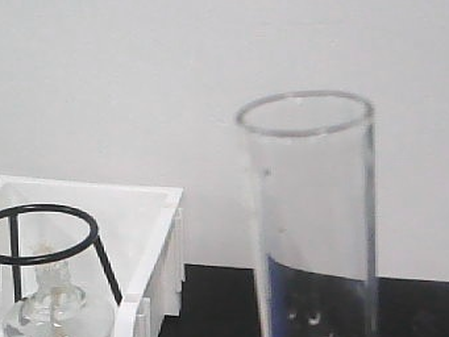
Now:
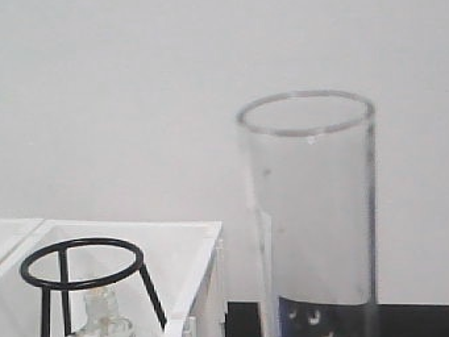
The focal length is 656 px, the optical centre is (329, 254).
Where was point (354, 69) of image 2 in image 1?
[328, 37]
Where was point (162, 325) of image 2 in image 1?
[117, 301]
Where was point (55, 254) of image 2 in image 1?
[6, 220]
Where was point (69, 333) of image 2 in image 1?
[19, 299]
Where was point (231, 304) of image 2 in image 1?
[188, 268]
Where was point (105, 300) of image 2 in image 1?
[58, 271]
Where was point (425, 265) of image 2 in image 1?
[386, 238]
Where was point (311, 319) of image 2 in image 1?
moved
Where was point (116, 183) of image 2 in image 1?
[72, 137]
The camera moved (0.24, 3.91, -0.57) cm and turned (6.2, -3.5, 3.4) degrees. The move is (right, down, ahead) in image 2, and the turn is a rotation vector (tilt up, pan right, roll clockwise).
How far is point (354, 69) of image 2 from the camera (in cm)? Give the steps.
In image 1: (328, 37)
Lens distortion: small
Corrected for the turn = (328, 37) rotated by (-6.2, 3.5, -3.4) degrees = (357, 112)
Shift in y = 112 - 69 = 43 px
Pixels from centre = 112 - 254 = -142 px
Depth = (focal length * move down - pixels from centre * move ahead) / shift = (656 * 3.91 - (-142) * (-0.57)) / 43 = (2564.96 - 80.94) / 43 = 2484.02 / 43 = 57.8 cm
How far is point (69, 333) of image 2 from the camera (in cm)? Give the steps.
In image 1: (19, 299)
Lens distortion: small
Corrected for the turn = (19, 299) rotated by (-6.2, 3.5, -3.4) degrees = (68, 386)
Shift in y = 386 - 333 = 53 px
Pixels from centre = 386 - 254 = 132 px
Depth = (focal length * move down - pixels from centre * move ahead) / shift = (656 * 3.91 - 132 * (-0.57)) / 53 = (2564.96 - (-75.24)) / 53 = 2640.2 / 53 = 49.8 cm
